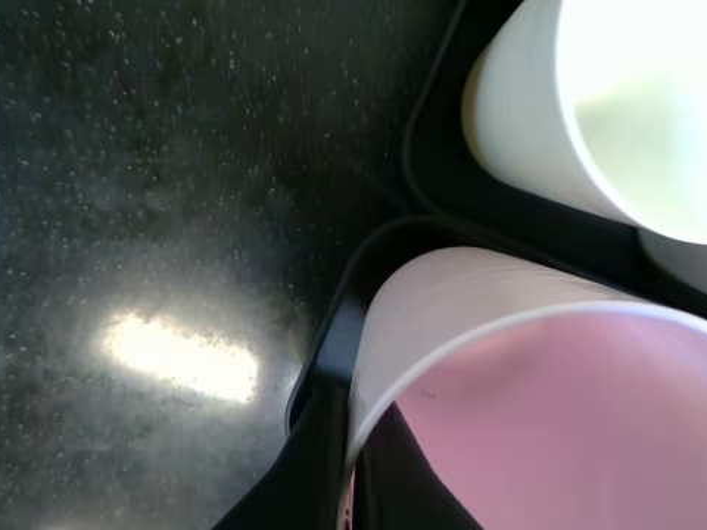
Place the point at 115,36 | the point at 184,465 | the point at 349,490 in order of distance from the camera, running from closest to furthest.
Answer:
the point at 349,490 → the point at 115,36 → the point at 184,465

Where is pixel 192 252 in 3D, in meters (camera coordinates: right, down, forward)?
(-0.060, -0.005, 0.174)

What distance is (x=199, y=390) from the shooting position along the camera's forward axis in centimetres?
18.2

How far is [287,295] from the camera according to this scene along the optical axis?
0.182m

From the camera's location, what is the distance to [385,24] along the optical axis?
0.570 ft

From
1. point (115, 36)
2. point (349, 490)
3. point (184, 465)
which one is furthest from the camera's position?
point (184, 465)

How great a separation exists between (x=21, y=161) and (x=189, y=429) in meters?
0.116

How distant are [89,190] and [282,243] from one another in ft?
0.235

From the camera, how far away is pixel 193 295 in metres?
0.176

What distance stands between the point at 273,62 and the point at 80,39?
0.067 m

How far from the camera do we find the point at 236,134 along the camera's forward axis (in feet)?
0.564

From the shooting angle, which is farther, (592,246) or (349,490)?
(592,246)

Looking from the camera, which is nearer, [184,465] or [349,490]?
[349,490]

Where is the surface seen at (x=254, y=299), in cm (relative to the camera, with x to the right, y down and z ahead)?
(-3.8, 1.3, 17.9)

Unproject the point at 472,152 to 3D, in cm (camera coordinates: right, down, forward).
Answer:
(4.4, -4.2, 18.2)

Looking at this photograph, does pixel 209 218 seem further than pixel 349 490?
Yes

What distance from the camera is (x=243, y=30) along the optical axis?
167mm

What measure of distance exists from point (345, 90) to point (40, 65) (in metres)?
0.107

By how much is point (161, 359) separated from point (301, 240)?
0.070 meters

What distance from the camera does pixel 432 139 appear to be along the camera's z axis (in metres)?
0.179

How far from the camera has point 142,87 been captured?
0.539 ft

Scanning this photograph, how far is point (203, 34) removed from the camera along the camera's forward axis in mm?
165

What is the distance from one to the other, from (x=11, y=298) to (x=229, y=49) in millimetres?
120
